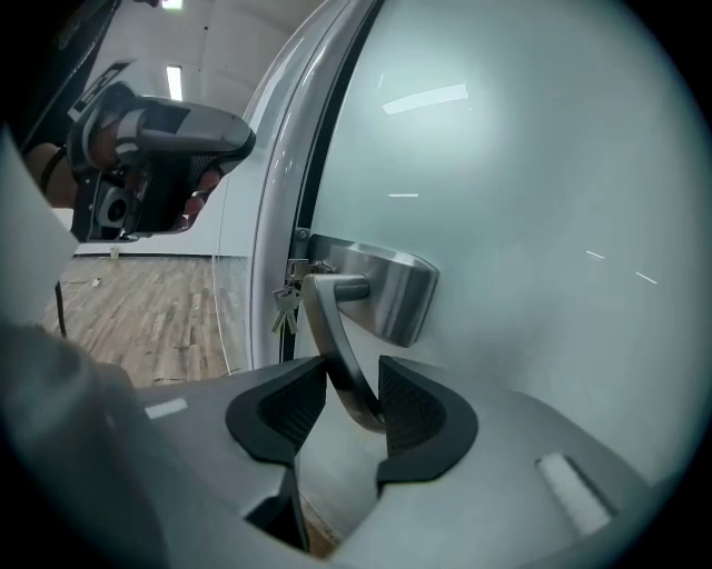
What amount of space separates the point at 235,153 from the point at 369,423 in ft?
0.71

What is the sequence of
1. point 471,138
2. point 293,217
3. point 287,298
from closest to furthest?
point 471,138, point 287,298, point 293,217

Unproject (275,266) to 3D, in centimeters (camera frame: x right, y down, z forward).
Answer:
(-8.9, -1.3, 17.1)

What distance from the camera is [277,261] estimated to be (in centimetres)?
17.1

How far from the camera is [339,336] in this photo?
9.4 centimetres

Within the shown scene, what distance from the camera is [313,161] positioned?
15.4cm

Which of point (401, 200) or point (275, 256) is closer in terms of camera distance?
point (401, 200)

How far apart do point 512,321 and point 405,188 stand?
107 mm

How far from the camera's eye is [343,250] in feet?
0.43

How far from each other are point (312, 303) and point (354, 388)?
0.06m

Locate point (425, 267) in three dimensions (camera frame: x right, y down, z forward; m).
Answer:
(0.045, -0.007, 0.107)

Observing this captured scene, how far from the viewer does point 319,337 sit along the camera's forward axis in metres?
0.10

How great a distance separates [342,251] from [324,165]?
0.356ft

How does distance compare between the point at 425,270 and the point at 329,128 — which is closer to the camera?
the point at 425,270

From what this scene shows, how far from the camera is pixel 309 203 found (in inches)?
6.61

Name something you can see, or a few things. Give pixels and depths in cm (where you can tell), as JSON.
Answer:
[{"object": "lever", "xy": [338, 343], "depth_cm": 9.2}, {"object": "plate", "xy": [389, 290]}]

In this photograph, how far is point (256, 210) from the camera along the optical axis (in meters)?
0.16

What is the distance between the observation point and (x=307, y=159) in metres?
0.15
